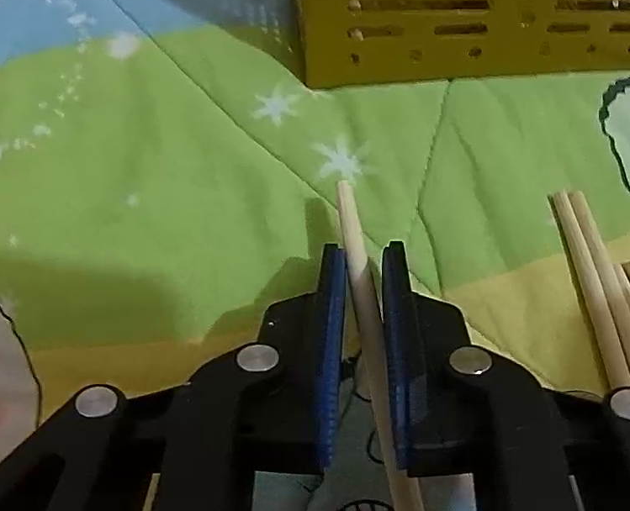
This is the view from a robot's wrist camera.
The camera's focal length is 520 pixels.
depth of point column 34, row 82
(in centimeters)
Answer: 16.8 centimeters
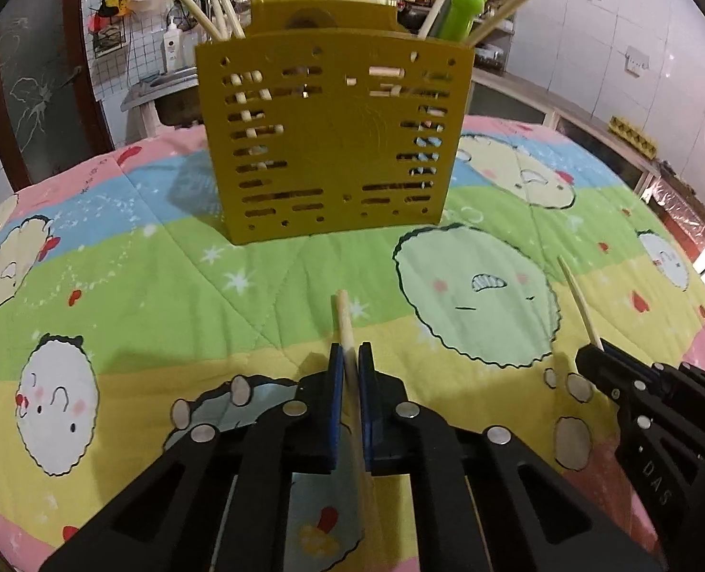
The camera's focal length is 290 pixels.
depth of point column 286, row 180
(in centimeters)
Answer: 15.9 centimeters
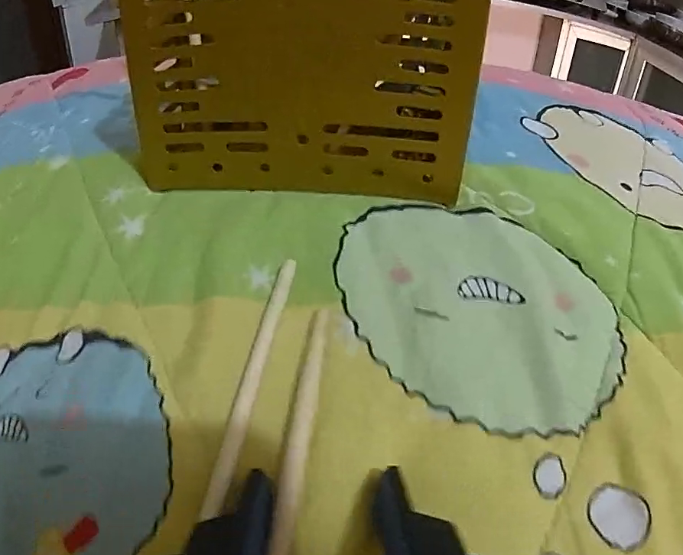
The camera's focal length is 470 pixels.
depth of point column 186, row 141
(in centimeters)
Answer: 20.3 centimeters
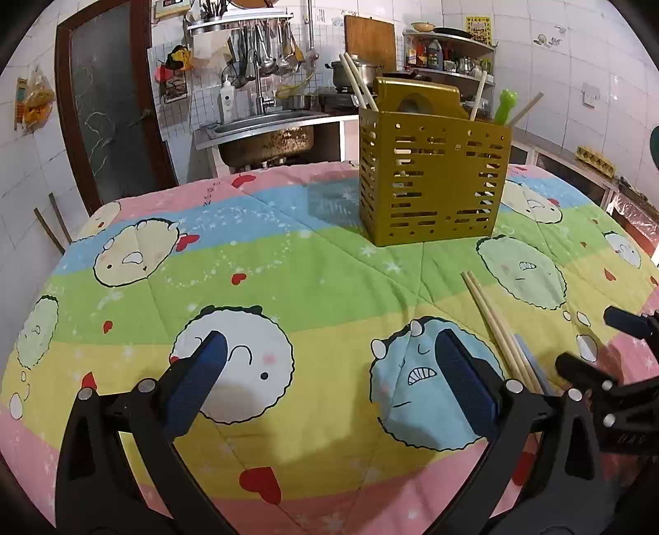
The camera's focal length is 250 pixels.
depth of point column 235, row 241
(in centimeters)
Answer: 25.6 centimeters
